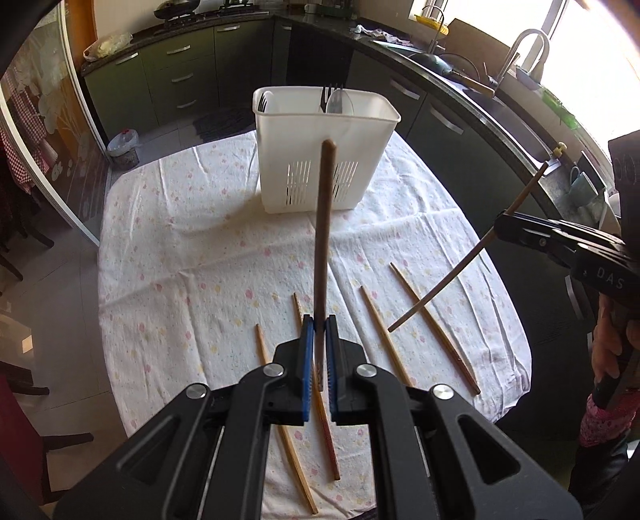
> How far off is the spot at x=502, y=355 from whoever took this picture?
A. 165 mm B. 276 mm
B
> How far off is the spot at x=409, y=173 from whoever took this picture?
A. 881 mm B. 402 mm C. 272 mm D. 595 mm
B
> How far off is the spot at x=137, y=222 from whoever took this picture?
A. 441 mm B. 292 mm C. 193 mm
B
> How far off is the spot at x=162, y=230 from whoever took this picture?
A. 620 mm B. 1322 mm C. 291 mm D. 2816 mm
C
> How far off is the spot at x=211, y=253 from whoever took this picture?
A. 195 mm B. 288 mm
B
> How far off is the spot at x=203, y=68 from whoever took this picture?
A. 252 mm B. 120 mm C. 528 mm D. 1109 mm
D
